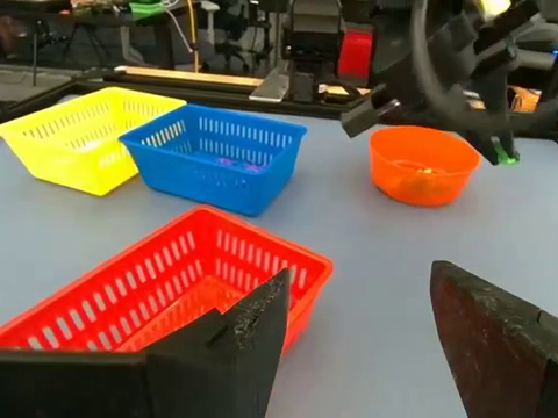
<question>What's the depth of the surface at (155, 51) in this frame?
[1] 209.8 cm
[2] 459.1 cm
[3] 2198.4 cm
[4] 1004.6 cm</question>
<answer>[1] 209.8 cm</answer>
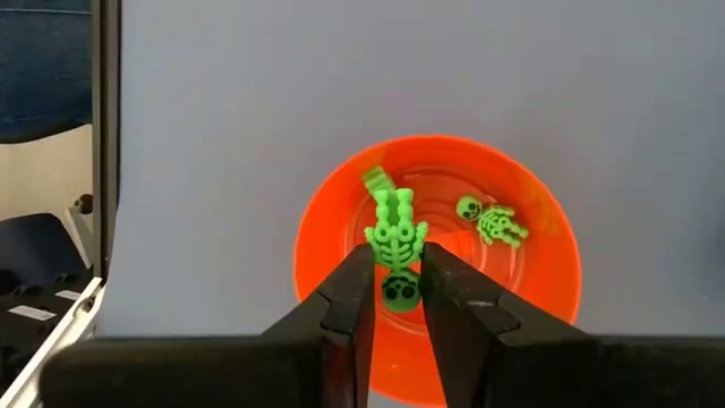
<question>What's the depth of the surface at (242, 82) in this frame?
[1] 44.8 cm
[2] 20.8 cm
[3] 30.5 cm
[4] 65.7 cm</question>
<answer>[2] 20.8 cm</answer>
